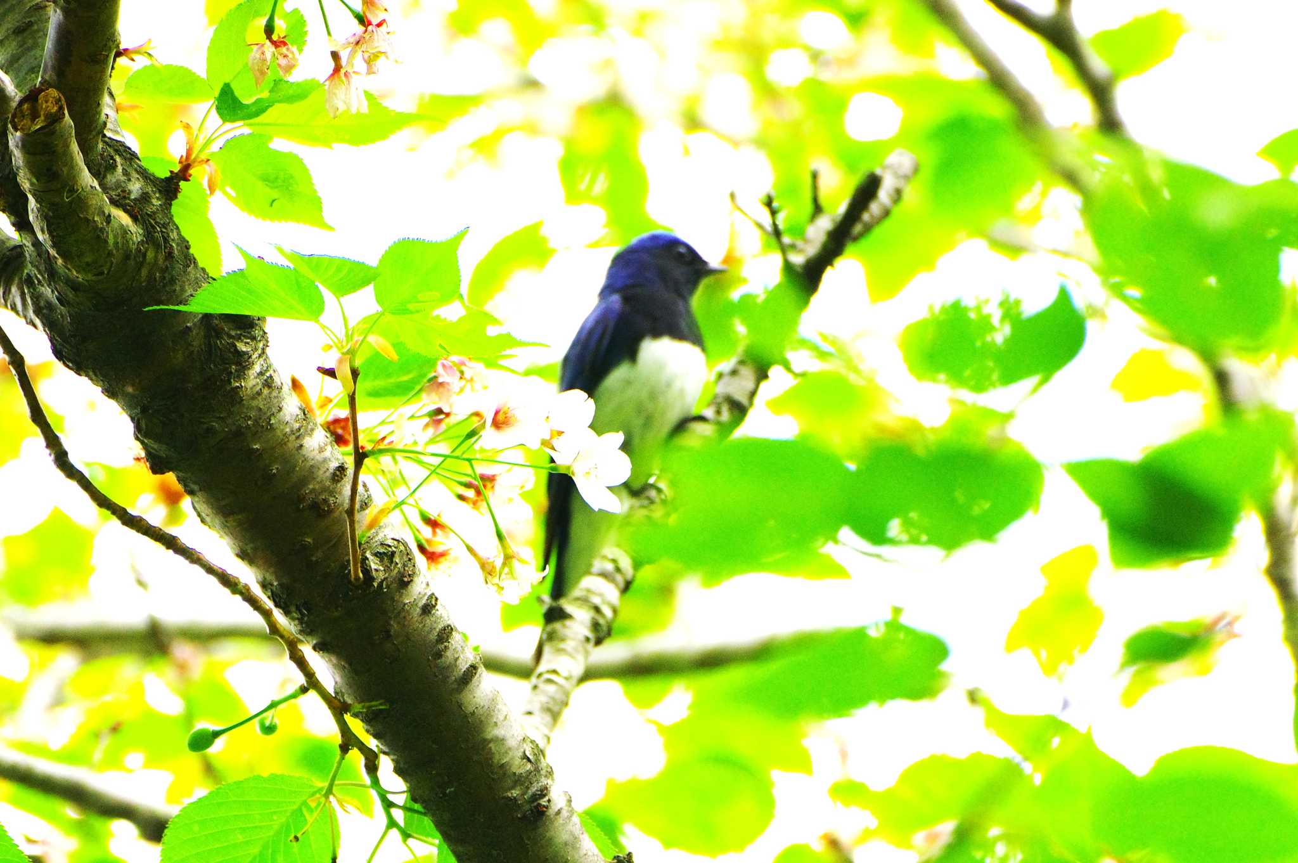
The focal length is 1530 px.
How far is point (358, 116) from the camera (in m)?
0.283
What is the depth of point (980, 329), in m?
0.249
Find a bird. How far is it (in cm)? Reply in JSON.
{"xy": [629, 382], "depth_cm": 57.7}
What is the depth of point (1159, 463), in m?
0.241
